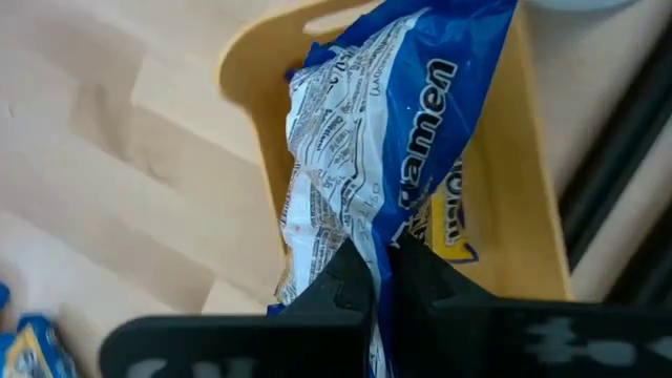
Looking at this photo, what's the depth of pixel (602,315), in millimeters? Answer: 36
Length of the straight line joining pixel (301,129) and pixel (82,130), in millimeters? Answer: 260
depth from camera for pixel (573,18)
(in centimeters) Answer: 20.4
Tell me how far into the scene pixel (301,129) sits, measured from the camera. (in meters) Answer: 0.109
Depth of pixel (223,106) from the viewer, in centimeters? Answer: 25.2
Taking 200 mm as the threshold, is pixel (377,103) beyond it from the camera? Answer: nope
